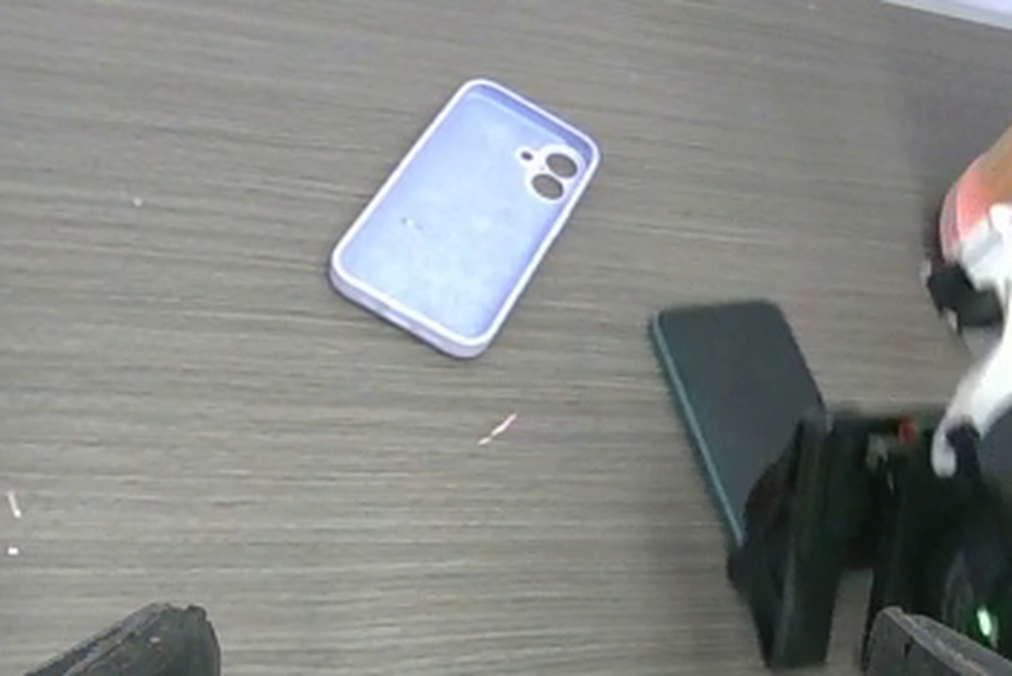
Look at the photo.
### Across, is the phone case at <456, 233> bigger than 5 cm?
yes

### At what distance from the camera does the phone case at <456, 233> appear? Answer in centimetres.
51.3

